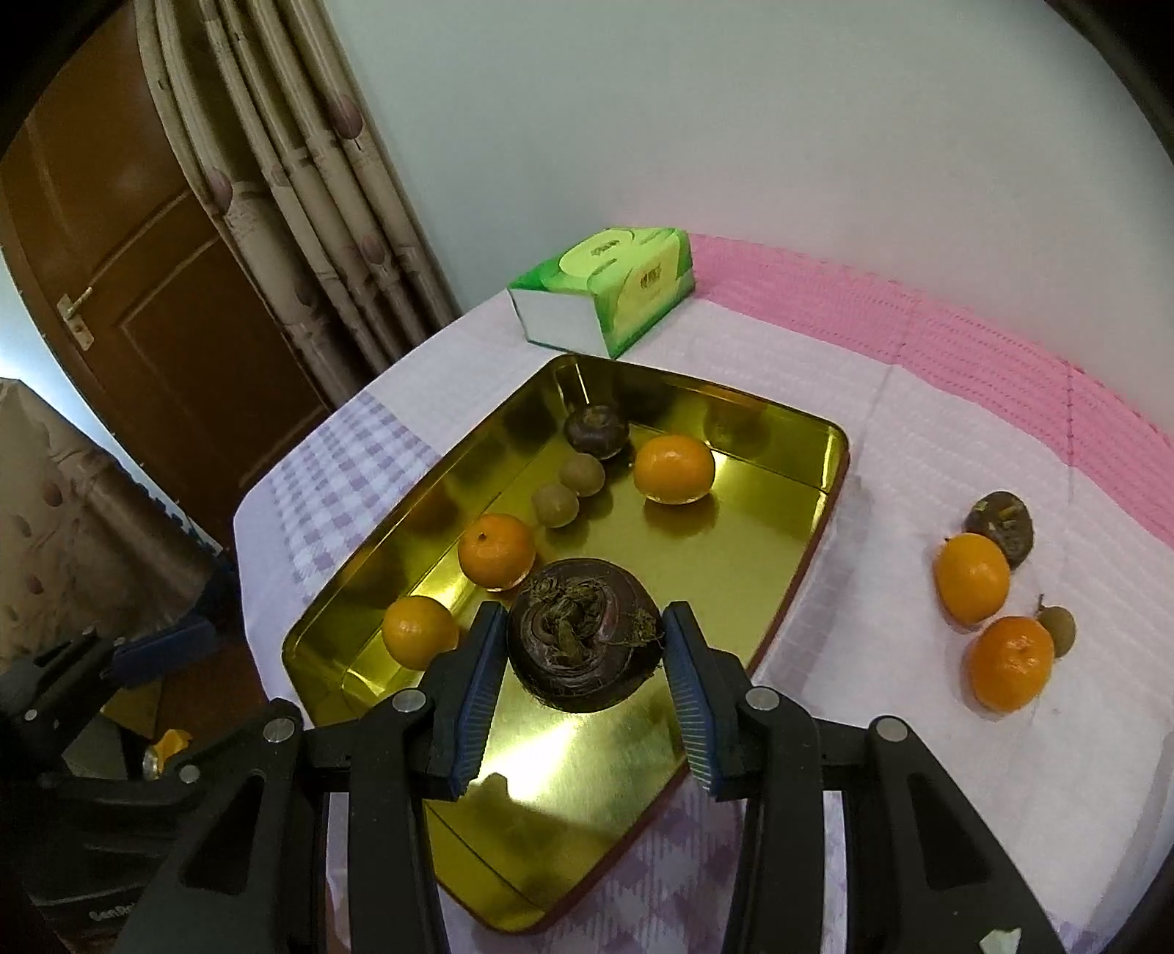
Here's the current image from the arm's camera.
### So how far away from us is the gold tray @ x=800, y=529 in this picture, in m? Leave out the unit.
0.201

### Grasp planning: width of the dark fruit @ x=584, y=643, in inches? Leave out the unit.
1.5

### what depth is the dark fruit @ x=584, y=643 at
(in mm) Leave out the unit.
105

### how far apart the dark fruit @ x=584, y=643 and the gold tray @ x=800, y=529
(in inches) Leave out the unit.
5.6

